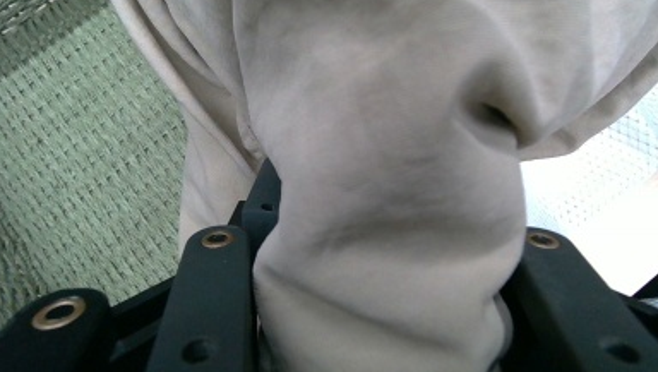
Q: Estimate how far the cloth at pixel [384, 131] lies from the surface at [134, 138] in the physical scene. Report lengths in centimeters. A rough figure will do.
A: 34 centimeters
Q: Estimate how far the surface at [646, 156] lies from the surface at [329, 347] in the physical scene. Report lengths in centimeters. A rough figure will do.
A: 36 centimeters
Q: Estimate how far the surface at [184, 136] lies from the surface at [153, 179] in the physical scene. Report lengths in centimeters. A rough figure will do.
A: 5 centimeters
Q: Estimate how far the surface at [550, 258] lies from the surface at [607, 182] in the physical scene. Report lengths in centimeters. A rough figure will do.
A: 29 centimeters
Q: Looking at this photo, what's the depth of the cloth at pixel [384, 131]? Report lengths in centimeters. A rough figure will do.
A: 6 centimeters
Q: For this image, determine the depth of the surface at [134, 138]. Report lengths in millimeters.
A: 337 millimeters
